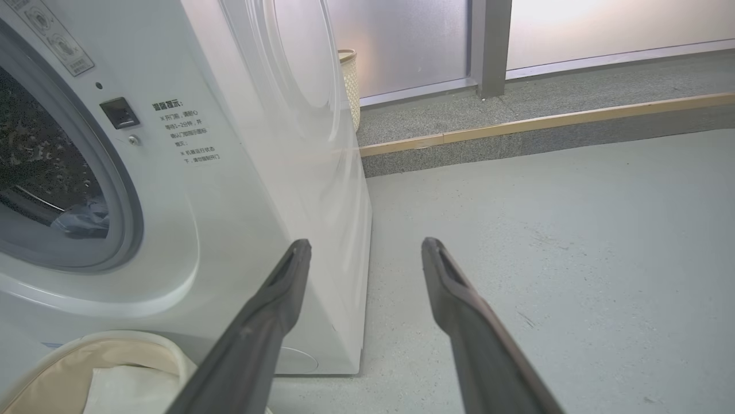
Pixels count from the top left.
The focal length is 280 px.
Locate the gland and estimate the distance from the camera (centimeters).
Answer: I can't tell, because I don't see any gland.
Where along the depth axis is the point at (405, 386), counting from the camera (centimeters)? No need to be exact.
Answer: Approximately 47 cm.
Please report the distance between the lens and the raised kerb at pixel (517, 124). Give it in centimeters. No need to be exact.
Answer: Approximately 89 cm.
